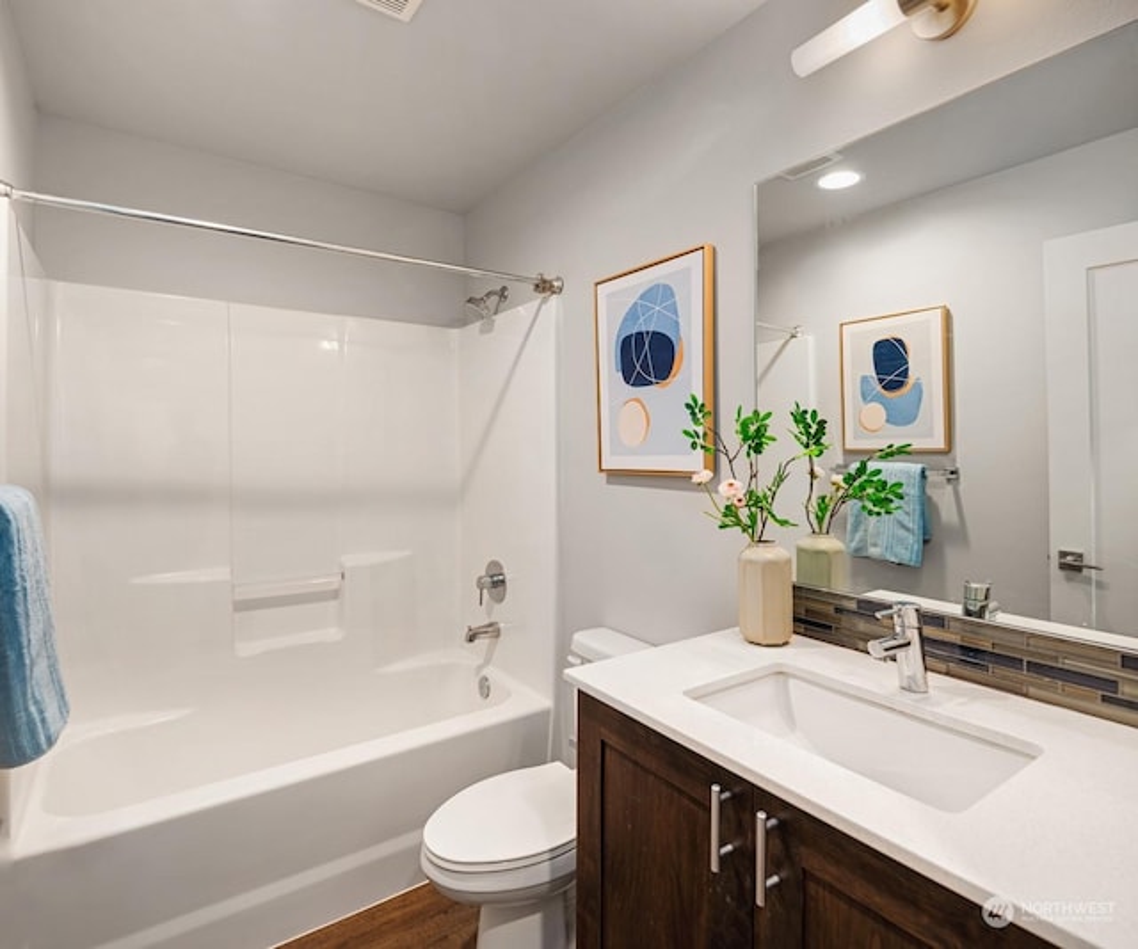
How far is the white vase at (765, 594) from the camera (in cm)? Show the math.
Endpoints: (766, 542), (765, 646)
Real size ≈ 24.1 cm
Size in the image = √((766 − 765)² + (646 − 542)²) = 104 px
Focal length ≈ 620 px
Distance = focal length × real size ÷ size in the image = 620 × 24.1 ÷ 104 = 143.7 cm
